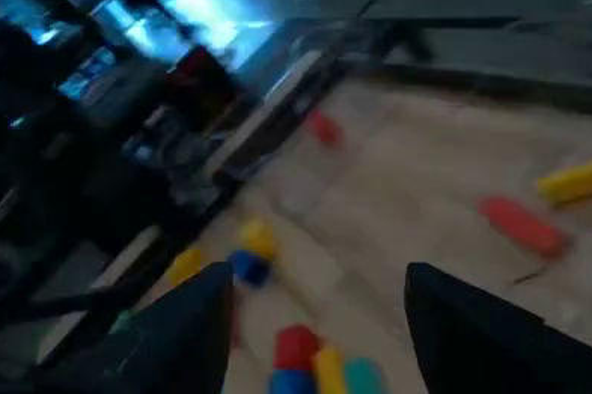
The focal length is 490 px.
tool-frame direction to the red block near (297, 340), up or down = Down.
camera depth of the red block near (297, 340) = 45.6 centimeters.
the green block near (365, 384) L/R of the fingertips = Right.
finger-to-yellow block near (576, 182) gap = 35.7 centimeters.
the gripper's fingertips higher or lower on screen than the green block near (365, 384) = Higher.
